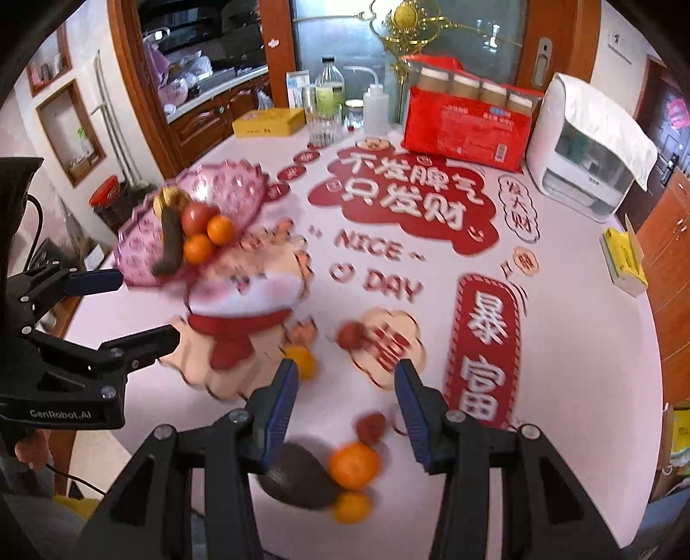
Checking: how far is the yellow tin at column 267, row 122 from pixel column 457, row 171?
[1] 24.4 centimeters
[2] 47.5 centimeters

2

Tell me if the tangerine at column 354, row 465 is farther away than the yellow tin at column 267, row 122.
[1] Yes
[2] No

2

Which is the more faraway one, the dark avocado at column 298, row 478 or pixel column 365, row 192?
[1] the dark avocado at column 298, row 478
[2] pixel column 365, row 192

2

Guess how far the red carton at column 470, row 125 is from the lens.
[1] 64.9 centimeters
[2] 41.3 centimeters
[3] 16.7 centimeters
[4] 26.2 centimeters

2

